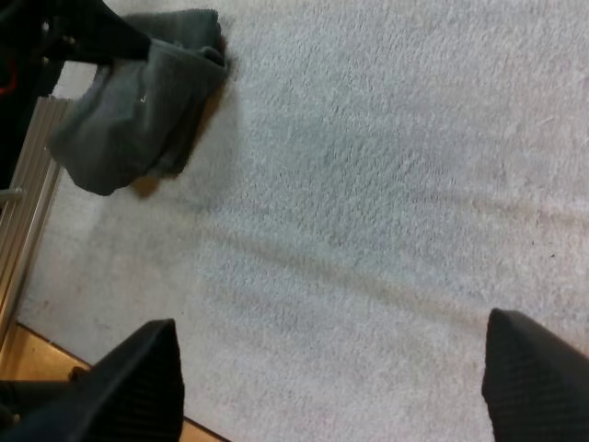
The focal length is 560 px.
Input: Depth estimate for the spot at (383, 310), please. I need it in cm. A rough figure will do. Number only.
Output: 37
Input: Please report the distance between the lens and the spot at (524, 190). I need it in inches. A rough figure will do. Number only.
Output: 13
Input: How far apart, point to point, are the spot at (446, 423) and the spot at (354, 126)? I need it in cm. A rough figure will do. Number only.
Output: 21
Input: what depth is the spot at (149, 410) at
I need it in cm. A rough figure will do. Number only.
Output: 9
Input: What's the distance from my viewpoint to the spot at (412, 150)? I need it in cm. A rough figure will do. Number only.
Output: 39
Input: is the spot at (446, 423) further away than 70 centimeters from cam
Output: No
